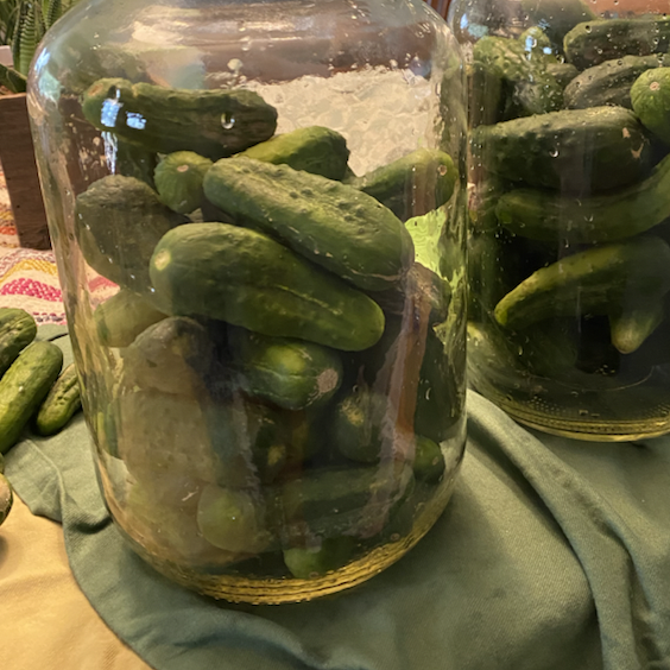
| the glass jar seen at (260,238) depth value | 407 mm |
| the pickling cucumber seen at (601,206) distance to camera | 506 mm |
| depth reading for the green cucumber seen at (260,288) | 405 mm |
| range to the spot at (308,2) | 452 mm |
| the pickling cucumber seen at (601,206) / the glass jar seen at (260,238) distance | 168 mm |
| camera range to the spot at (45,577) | 469 mm |
